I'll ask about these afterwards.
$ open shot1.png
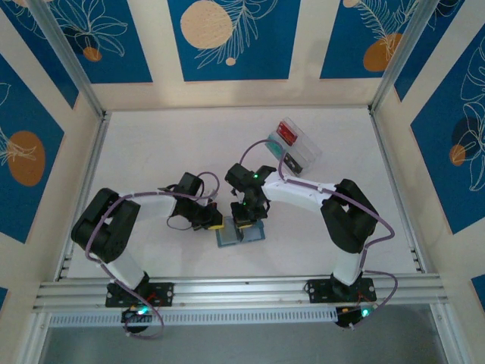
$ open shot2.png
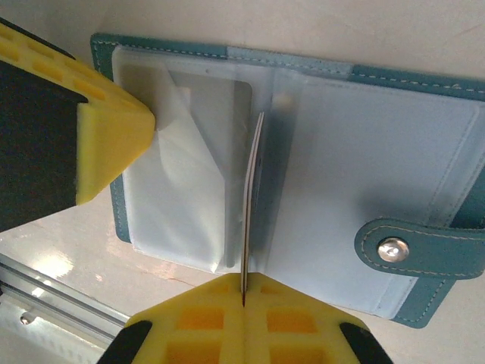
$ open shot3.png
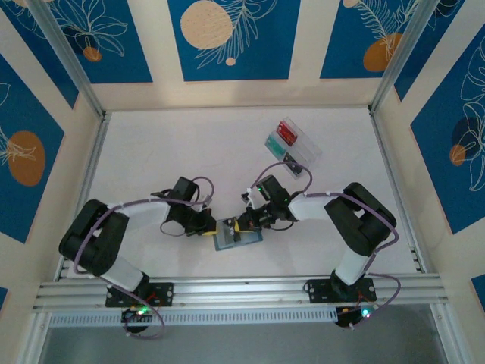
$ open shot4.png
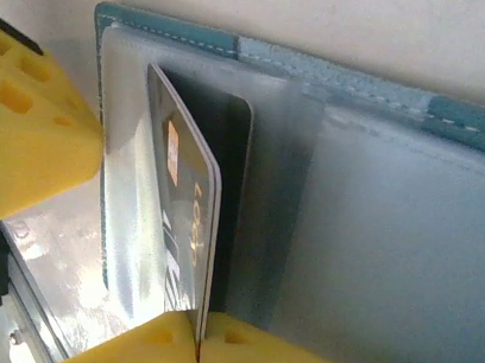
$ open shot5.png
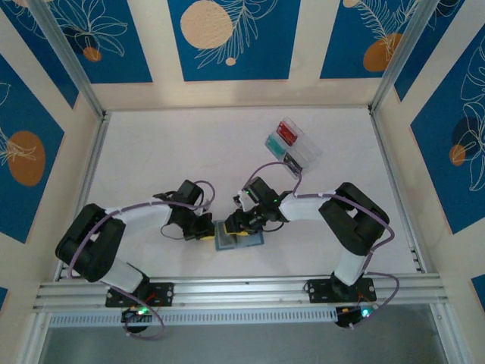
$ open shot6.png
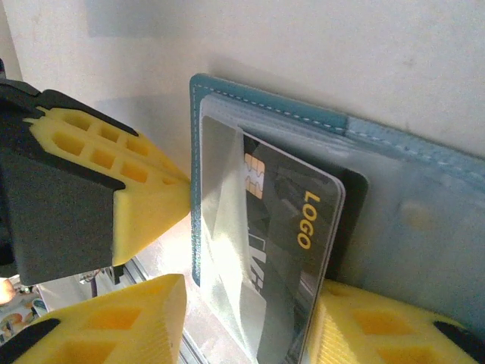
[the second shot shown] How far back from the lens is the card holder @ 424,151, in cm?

10.1 centimeters

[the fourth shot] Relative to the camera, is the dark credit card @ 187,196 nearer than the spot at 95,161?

Yes

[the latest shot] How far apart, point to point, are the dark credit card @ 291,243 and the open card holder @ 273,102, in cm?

4.0 centimeters

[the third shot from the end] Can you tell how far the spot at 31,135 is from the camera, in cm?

11.0 centimeters

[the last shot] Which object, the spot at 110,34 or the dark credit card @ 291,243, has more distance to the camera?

The spot at 110,34

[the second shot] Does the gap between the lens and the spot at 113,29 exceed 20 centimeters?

No

